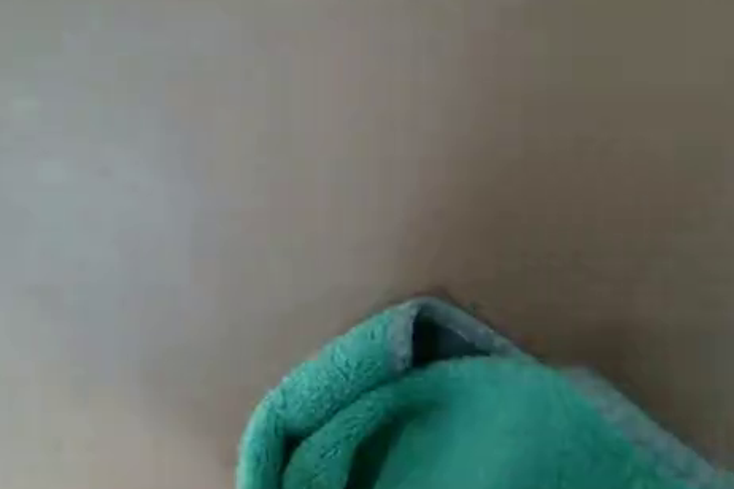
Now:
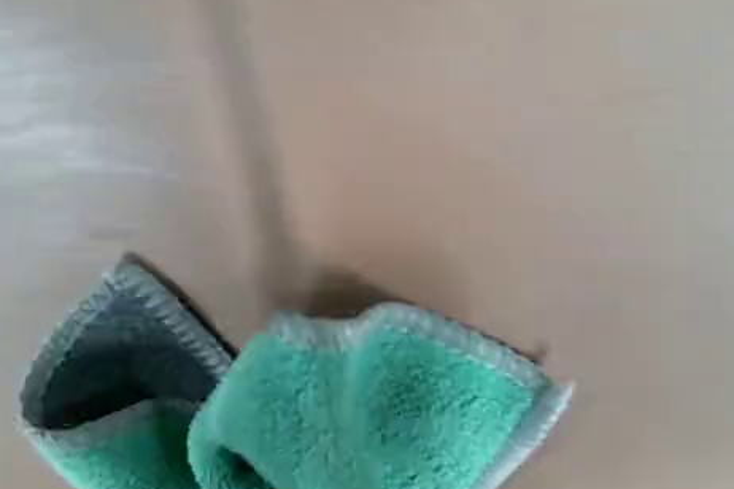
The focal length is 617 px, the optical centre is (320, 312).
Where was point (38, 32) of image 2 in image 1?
out of view
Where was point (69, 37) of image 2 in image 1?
out of view
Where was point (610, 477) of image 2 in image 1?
out of view
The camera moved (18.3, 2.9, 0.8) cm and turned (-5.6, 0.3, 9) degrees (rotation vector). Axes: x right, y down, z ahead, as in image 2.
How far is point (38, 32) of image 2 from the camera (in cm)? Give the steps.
Match in image 1: out of view, so can't triangulate
Depth ≈ 10.1 cm
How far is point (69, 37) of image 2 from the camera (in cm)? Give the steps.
Match in image 1: out of view, so can't triangulate
Depth ≈ 10.0 cm
